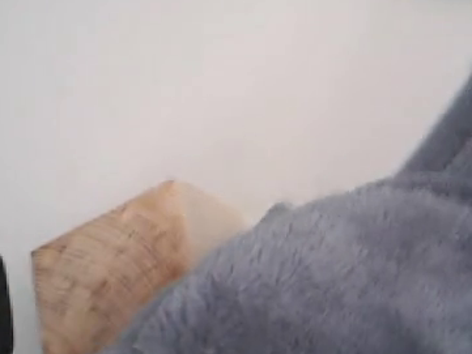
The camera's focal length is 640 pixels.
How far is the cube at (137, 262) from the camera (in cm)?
31.0
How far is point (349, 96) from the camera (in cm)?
35.3
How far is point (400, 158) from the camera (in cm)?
33.2
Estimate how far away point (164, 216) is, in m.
0.282
